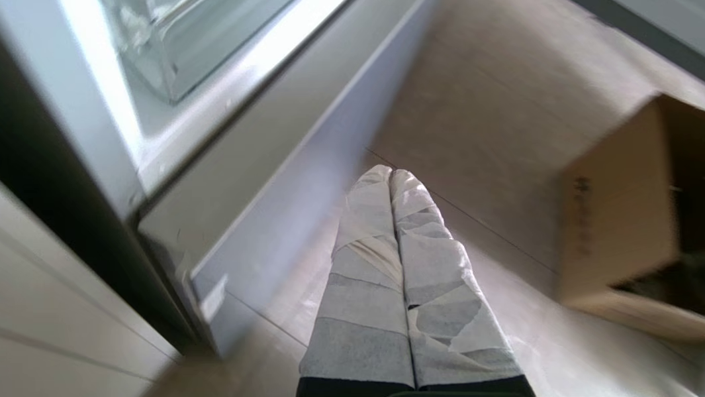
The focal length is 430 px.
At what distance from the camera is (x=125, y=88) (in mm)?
291

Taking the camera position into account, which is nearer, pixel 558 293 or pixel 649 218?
pixel 649 218

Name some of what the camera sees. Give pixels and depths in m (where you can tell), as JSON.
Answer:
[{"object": "open cardboard box", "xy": [621, 208], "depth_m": 1.173}, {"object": "bottom door panel", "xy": [297, 183]}]

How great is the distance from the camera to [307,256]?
4.015 feet

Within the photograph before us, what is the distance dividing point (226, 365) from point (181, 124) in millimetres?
848

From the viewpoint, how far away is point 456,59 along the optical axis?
5.566 feet

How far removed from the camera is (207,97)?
393mm

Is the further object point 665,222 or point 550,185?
point 550,185

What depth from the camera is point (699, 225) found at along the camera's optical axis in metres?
1.316

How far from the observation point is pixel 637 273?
1.032m

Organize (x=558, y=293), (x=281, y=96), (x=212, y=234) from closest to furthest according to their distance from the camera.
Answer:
(x=212, y=234) < (x=281, y=96) < (x=558, y=293)

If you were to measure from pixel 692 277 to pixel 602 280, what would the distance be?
25.7 cm

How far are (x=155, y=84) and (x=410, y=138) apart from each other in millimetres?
1201

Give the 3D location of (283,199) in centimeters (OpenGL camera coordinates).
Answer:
(-8.2, 0.0, -51.6)

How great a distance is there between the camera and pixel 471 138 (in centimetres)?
154.9

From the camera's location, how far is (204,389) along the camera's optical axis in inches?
40.48

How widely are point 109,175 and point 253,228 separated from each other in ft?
0.557

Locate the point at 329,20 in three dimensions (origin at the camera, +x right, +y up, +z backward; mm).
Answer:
(-28, 215, -530)
